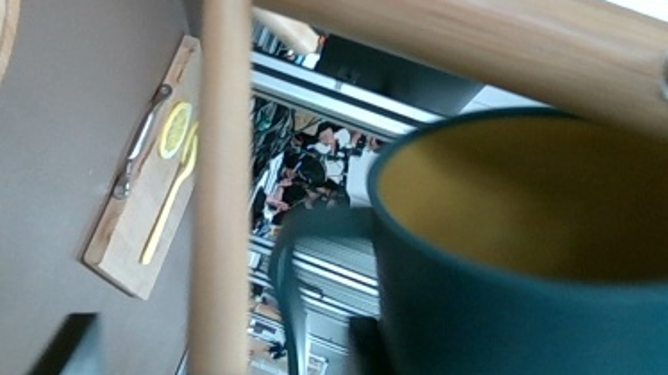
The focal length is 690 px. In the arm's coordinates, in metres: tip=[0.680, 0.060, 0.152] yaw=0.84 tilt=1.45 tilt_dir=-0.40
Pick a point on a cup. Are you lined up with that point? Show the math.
Cup: at (522, 229)
Going straight down, the gripper lands: left of the image
Error right in the image ≈ 0.049 m
Error up in the image ≈ 0.007 m
Image right, in the arm's axes = (cos(yaw), sin(yaw)) = (cos(0.84), sin(0.84)) = (0.667, 0.745)
Image up, in the arm's axes = (-sin(yaw), cos(yaw)) = (-0.745, 0.667)
Move = error right × image right + error up × image up = 0.049 × (0.667, 0.745) + 0.007 × (-0.745, 0.667) = (0.027, 0.041) m
Target = tip + move = (0.680, 0.060) + (0.027, 0.041) = (0.707, 0.101) m
Distance to move = √(0.027² + 0.041²) = 0.049 m
Lined up (within 0.02 m)? 0.049 ≥ 0.02, so no
